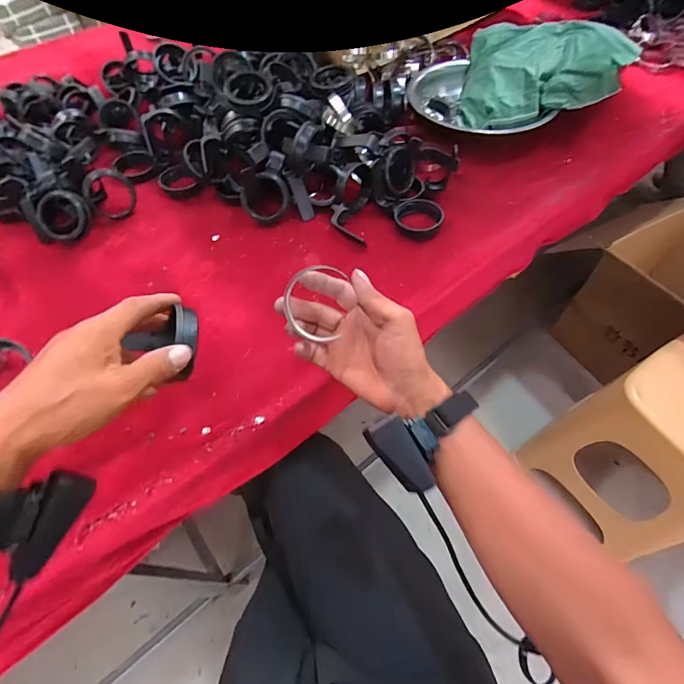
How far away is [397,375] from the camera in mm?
372

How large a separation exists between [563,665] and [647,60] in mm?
1056

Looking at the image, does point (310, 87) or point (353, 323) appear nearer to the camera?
point (353, 323)

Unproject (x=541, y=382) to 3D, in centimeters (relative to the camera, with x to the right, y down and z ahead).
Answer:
(57.7, 11.8, 115.4)

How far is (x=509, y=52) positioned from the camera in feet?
2.23

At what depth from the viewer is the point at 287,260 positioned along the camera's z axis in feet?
1.89

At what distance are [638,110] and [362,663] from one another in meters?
0.89

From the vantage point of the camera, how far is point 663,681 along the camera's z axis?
248 mm

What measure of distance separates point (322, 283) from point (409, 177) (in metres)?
0.33

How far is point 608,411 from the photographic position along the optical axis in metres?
0.78

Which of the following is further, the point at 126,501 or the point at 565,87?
the point at 565,87

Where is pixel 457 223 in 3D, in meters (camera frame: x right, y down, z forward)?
(0.165, -0.168, 0.566)

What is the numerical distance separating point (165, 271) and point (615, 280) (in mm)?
948

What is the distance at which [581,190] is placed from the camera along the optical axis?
609 millimetres

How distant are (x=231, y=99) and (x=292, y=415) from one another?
0.46 m

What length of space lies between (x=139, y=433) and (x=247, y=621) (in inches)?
9.64

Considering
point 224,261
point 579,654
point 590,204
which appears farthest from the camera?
point 590,204

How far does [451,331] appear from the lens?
1.21m

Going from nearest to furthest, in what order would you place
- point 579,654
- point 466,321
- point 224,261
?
point 579,654
point 224,261
point 466,321

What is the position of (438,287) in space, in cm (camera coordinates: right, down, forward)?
(12.9, -7.3, 53.1)

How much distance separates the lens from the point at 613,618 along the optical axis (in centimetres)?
27.5

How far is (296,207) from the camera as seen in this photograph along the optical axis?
0.61 meters

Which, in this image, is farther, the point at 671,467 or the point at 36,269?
the point at 671,467
